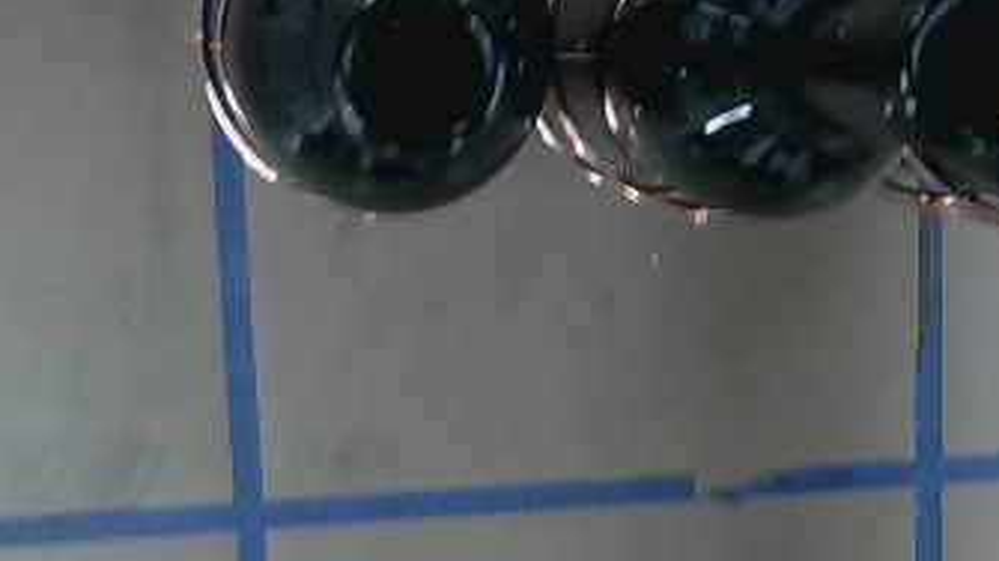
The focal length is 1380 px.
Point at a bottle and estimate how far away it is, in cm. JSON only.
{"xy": [421, 16], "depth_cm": 27.0}
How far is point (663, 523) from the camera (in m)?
0.481
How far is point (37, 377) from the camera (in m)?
0.456
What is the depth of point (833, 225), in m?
0.475
